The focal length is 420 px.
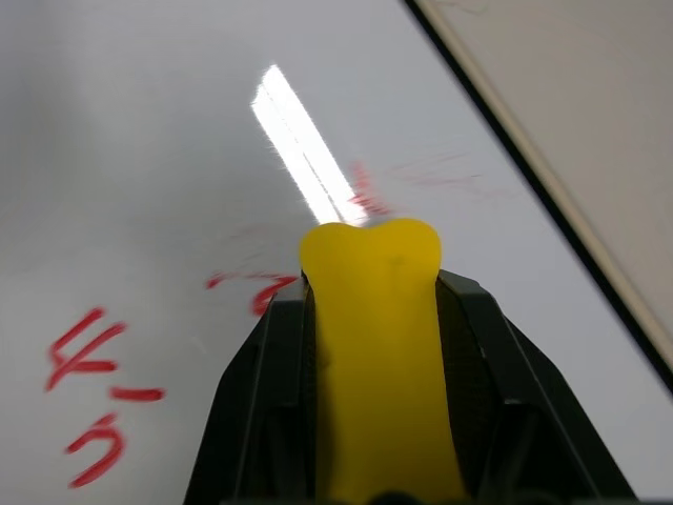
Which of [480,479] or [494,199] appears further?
[494,199]

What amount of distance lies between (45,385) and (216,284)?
54mm

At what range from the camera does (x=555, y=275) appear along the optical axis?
0.123 meters

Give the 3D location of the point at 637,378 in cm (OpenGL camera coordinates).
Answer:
(8.9, -3.7, -11.9)

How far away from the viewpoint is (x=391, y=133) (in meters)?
0.130

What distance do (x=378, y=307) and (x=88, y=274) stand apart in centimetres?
8.5

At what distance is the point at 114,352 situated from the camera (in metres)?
0.115

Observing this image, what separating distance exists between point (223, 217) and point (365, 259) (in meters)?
0.050

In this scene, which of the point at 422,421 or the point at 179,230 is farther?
the point at 179,230

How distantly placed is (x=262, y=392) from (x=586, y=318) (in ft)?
0.339

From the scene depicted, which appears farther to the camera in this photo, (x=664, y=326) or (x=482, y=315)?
(x=664, y=326)

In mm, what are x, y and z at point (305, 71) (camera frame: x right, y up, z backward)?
(-8, 59, -133)

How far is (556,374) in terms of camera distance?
0.217 feet

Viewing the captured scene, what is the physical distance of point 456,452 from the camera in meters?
0.078

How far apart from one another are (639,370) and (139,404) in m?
0.143

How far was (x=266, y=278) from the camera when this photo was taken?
0.392 feet

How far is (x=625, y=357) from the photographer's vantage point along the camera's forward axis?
12.0cm

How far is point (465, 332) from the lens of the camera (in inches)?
2.91

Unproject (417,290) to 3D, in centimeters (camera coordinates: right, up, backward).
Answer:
(1.9, -0.9, -9.2)

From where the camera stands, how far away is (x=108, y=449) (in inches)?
4.36
